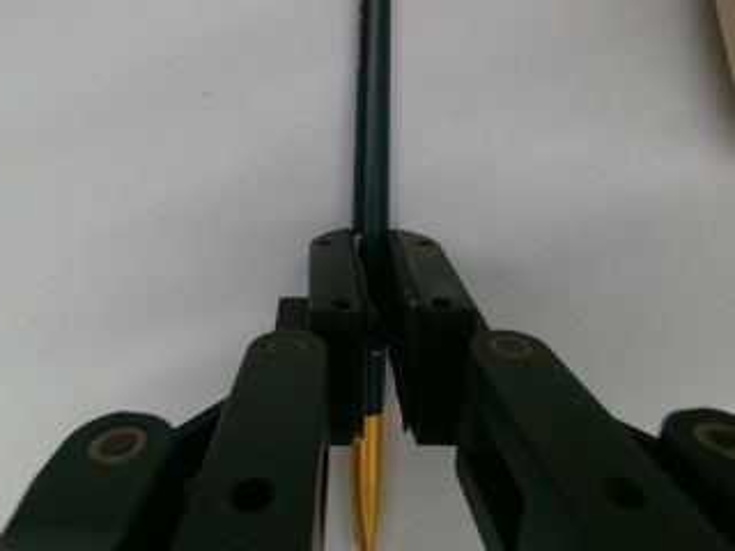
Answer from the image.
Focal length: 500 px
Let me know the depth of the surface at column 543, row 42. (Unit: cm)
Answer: 10.1 centimeters
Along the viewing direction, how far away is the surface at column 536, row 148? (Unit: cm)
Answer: 10.5 centimeters
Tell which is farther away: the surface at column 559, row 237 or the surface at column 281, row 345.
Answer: The surface at column 559, row 237
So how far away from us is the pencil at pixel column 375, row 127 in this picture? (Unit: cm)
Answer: 10.0 centimeters
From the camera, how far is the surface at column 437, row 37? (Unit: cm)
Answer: 10.0 centimeters
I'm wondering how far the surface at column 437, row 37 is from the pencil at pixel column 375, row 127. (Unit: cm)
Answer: 2.1 centimeters
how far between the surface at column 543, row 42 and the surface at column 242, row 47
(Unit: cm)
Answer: 6.0 centimeters
